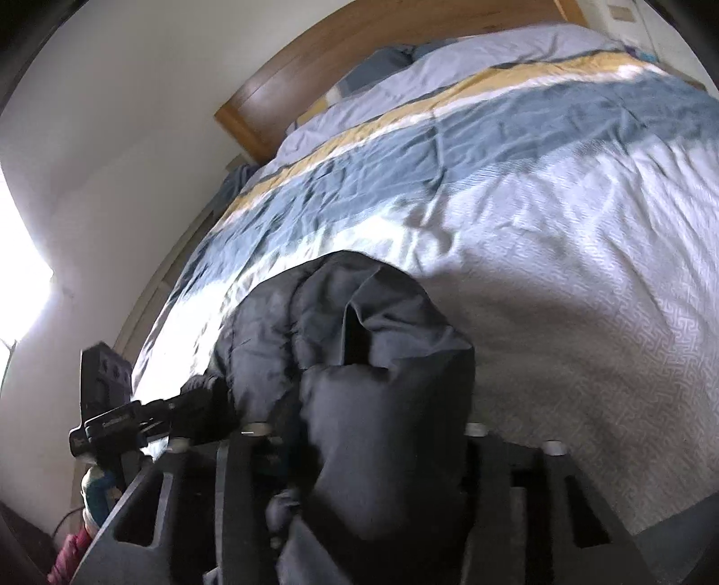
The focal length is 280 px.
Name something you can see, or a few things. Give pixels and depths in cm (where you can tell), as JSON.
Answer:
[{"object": "headboard", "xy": [359, 39]}, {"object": "bed", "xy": [561, 224], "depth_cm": 15.6}, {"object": "black jacket", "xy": [359, 360]}]

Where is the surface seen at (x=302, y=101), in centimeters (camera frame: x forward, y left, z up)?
(95.0, 27.1, 89.3)

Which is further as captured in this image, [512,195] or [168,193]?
[168,193]

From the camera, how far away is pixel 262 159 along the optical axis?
1.190 m

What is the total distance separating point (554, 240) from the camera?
0.503ft

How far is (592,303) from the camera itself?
0.374 ft

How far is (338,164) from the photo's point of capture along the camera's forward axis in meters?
0.536

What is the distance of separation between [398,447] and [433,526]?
2.7 cm

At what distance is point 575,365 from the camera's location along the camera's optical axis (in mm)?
105

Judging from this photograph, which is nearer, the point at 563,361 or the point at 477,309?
the point at 563,361

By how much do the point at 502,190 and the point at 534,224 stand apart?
6.3cm

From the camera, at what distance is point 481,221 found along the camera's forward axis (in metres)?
0.208

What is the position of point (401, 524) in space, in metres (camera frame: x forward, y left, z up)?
(0.056, -0.010, -0.058)

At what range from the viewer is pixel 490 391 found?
0.410ft

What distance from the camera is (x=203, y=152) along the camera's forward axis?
47.66 inches

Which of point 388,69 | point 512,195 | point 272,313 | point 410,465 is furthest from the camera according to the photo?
point 388,69

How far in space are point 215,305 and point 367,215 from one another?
32.1cm

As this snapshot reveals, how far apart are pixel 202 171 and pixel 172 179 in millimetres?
209
